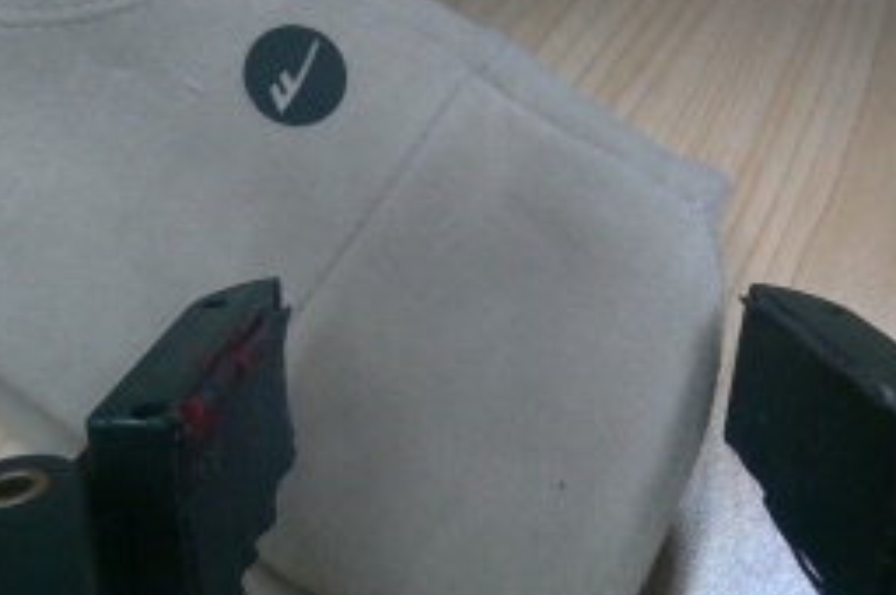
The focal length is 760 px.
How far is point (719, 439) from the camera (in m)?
0.12
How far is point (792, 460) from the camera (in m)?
0.08
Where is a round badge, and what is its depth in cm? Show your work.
Location: (295, 61)
Endpoints: (246, 75), (344, 75)
Apparent size = 344 − 246 = 98 px
Physical size ≈ 1.5 cm
Distance from the camera = focal length × physical size ÷ apparent size = 760 × 1.5 ÷ 98 = 11.6 cm
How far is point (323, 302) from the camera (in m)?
0.09
